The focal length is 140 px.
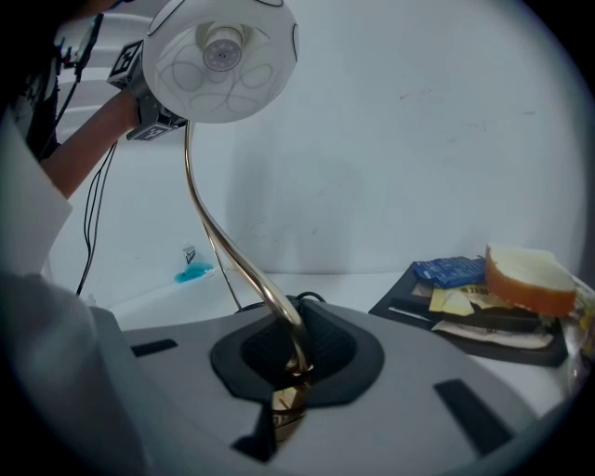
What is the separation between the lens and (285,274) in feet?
1.234

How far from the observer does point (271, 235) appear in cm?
40.0

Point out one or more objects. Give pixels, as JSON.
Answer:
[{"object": "thin dark cord", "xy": [228, 285]}, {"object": "small gold fitting", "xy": [283, 409]}, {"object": "blue packet", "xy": [451, 270]}, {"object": "round white shade", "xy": [220, 58]}, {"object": "black tray", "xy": [507, 353]}]

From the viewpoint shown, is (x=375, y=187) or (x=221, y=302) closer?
(x=375, y=187)

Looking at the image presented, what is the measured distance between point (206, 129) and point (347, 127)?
26.96 inches

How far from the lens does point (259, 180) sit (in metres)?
0.383

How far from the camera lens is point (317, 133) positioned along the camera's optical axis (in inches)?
10.45

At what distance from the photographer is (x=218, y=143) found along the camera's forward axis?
46.6cm

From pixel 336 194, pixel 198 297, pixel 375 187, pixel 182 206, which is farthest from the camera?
pixel 182 206

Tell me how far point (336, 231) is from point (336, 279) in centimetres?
10.1

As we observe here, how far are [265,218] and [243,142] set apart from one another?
0.887 feet

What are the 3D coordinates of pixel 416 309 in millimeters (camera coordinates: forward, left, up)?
(108, -118, -74)

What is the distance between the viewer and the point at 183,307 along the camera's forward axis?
0.276 meters

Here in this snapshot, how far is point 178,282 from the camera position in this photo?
542 millimetres

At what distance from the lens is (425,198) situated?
19.0 centimetres

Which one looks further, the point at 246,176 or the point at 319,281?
the point at 246,176

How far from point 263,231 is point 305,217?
153mm

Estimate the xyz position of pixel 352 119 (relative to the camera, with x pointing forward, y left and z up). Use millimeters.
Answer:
(220, -104, 230)
